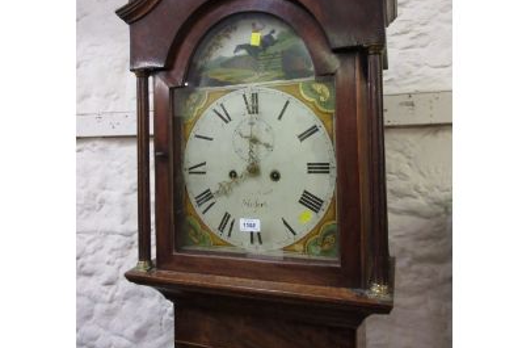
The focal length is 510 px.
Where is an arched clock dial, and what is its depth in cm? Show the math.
Location: (260, 168)
Opposite edges: (245, 87), (273, 250)
Apparent size = sqrt((273 - 245)^2 + (250 - 87)^2) = 165 px
True size: about 32.2 cm
Depth = focal length * true size / apparent size = 510 * 32.2 / 165 = 99.5 cm
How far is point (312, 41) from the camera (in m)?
0.944
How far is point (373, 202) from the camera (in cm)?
90.5
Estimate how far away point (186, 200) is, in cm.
104.9
